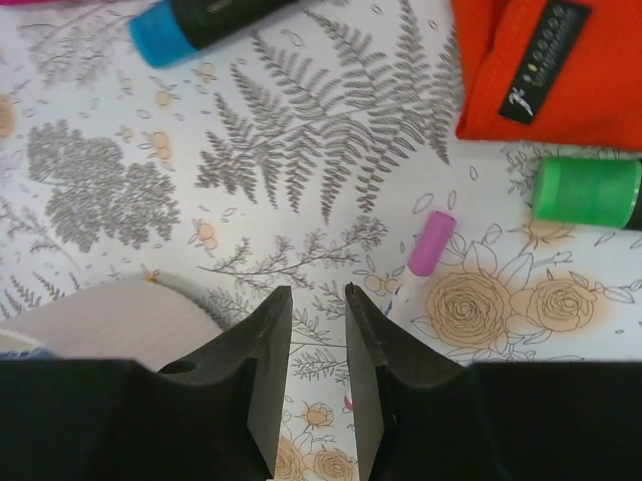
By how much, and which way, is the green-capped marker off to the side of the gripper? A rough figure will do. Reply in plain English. The lateral offset of the green-capped marker from the gripper fingertips is 10 centimetres right.
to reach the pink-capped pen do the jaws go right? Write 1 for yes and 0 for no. 1
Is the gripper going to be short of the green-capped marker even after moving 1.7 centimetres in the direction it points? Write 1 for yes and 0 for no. 1
